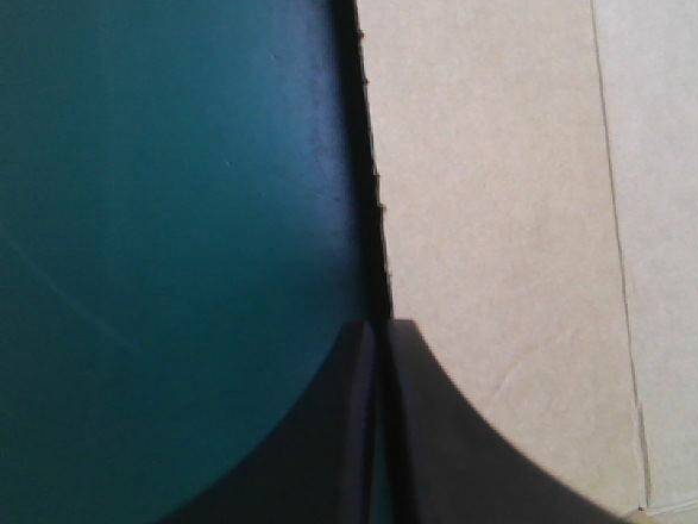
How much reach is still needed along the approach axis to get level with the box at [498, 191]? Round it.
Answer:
About 10 cm.
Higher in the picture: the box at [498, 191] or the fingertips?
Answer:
In the picture, the box at [498, 191] appears higher than the fingertips.
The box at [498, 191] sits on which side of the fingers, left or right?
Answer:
My answer: right.
